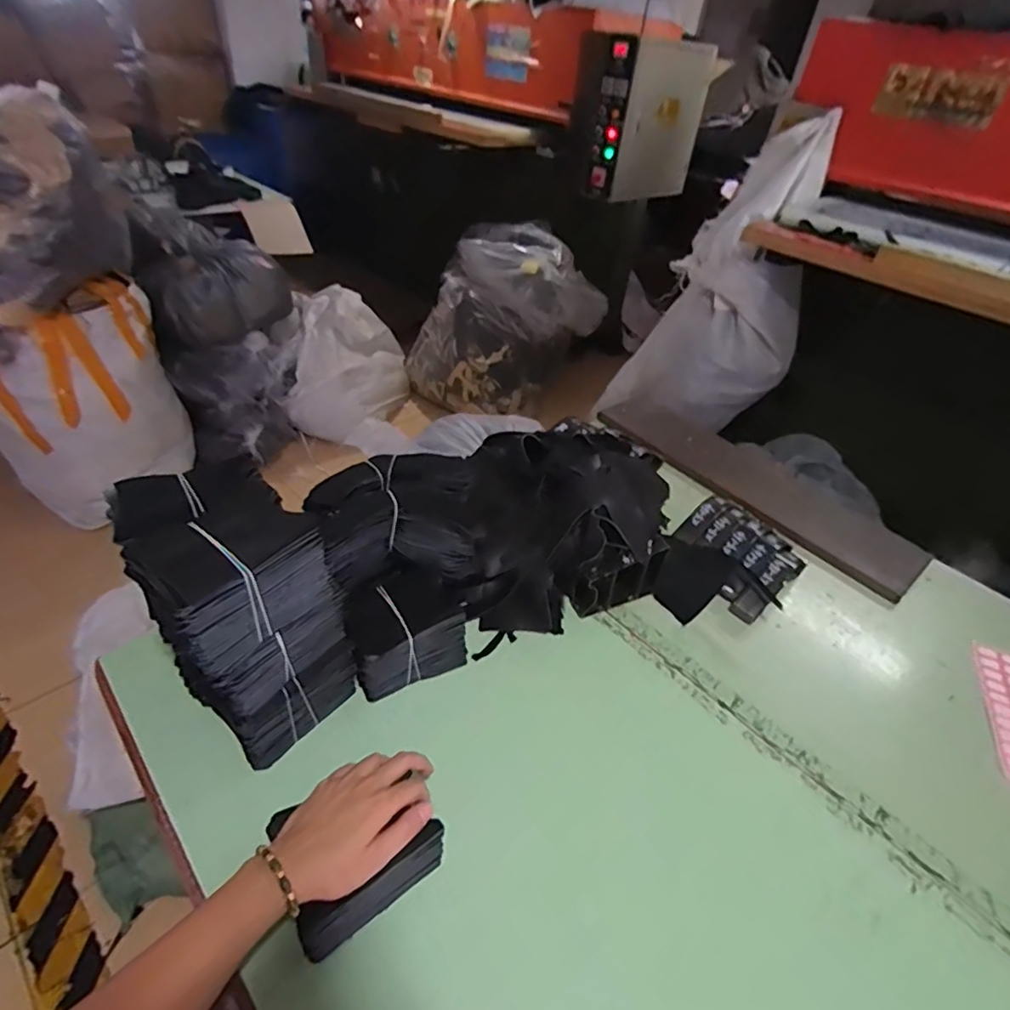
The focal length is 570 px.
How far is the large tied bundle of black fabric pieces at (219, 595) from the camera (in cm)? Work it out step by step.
Opposite edges: (129, 479), (281, 758)
Actual span ≈ 31.3 cm
Span in the image = √((281 - 129)² + (758 - 479)²) = 318 px
Depth = focal length × actual span / span in the image = 570 × 31.3 / 318 = 56.1 cm
